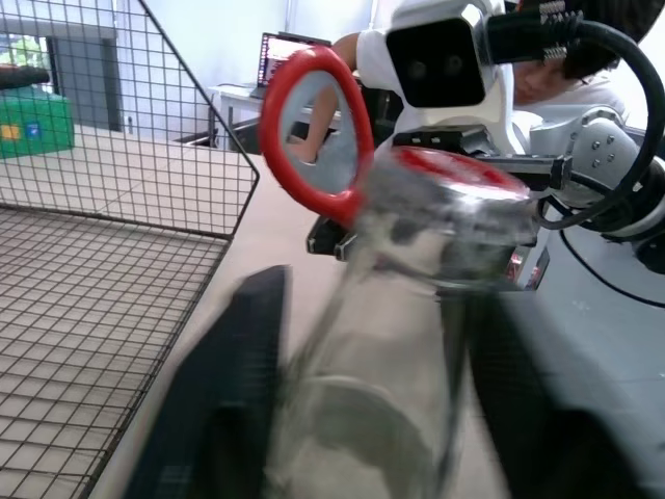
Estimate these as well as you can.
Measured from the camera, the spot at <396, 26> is 6.8 inches away.
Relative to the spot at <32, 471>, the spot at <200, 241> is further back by 8.4 inches.
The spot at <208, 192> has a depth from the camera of 19.8 inches.
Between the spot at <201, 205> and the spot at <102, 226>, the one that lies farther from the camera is the spot at <201, 205>.
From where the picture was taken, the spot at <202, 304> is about 12.3 inches away.
